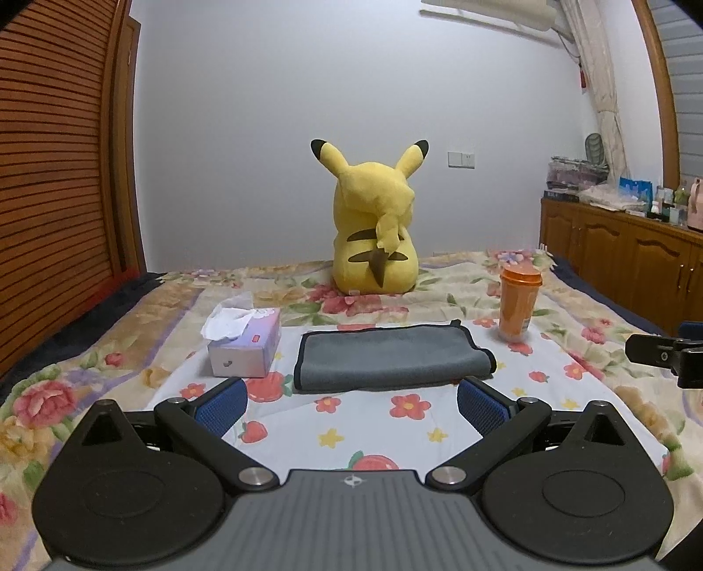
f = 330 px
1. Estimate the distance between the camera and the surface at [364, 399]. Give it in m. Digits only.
0.4
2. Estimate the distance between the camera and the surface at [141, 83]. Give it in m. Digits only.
1.4
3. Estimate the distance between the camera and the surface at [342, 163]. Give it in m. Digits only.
0.9
